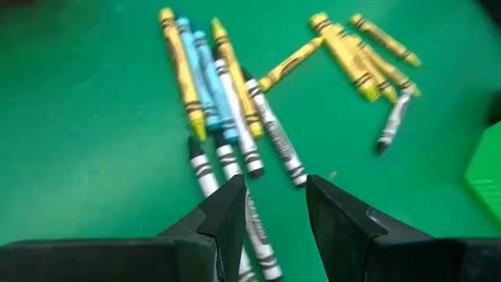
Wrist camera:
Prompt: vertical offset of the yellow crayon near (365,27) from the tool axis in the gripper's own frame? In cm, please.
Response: 7.9 cm up

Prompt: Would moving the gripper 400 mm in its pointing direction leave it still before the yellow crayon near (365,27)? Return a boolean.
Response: false

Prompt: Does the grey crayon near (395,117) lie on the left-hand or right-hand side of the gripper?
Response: right

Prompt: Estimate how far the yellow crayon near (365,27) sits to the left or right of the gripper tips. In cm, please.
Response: 10.2 cm right

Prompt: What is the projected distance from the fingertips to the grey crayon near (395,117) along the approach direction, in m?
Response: 0.115 m

